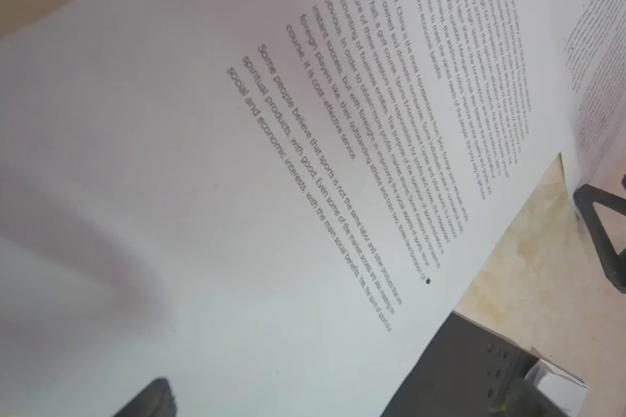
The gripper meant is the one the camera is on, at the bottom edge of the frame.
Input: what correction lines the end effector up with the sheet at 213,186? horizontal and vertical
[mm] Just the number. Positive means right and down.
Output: -41, -36
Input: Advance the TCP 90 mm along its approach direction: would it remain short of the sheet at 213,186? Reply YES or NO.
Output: NO
